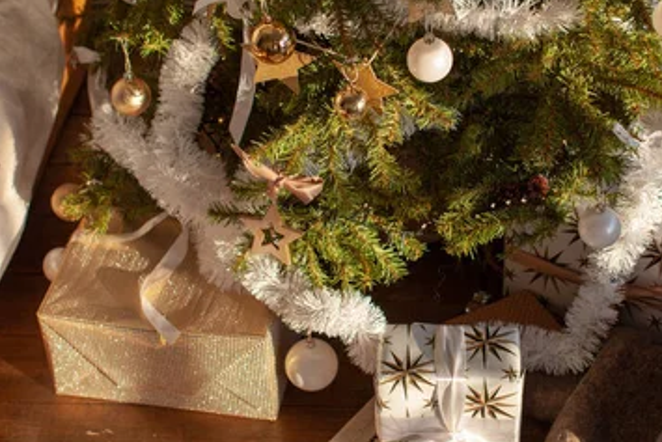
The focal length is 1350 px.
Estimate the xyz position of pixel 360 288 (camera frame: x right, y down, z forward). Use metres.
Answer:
(0.04, 0.09, 1.84)

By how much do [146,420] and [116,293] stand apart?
0.62 ft

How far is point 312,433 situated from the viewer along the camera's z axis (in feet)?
6.24

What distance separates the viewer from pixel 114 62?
191cm

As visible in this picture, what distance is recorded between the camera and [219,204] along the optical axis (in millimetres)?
1817

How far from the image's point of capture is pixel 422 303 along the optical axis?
6.78 ft

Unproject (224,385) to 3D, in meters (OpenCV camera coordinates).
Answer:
(-0.15, 0.23, 1.88)

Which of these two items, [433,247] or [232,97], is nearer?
[232,97]

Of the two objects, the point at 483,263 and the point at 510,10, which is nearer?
the point at 510,10

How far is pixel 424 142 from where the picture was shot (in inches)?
71.0

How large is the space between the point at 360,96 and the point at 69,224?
88 centimetres

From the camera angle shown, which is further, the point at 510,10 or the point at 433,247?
the point at 433,247

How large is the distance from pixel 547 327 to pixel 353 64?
535mm

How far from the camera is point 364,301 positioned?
1.81m

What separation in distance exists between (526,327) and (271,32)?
60 cm

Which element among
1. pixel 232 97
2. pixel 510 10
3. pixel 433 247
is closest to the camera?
pixel 510 10

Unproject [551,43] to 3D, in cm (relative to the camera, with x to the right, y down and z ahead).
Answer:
(26, -21, 158)

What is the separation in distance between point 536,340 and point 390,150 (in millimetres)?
335

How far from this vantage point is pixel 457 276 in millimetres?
2098

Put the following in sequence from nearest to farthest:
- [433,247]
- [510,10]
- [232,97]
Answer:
[510,10] → [232,97] → [433,247]

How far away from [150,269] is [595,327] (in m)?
0.63

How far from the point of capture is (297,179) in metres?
1.63

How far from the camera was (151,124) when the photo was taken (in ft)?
6.00
